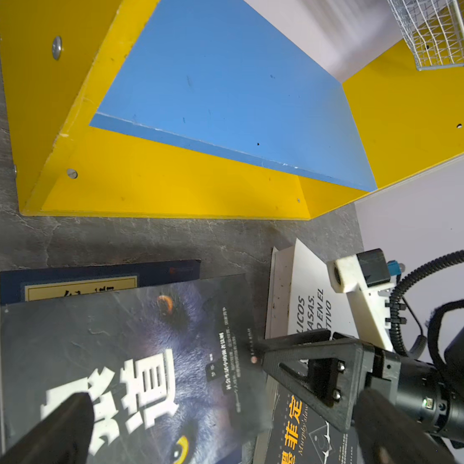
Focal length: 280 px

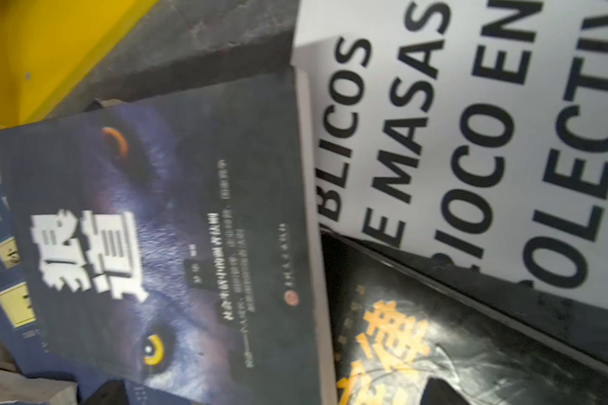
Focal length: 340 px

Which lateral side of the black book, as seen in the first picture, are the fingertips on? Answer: right
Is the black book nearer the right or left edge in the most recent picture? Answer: left
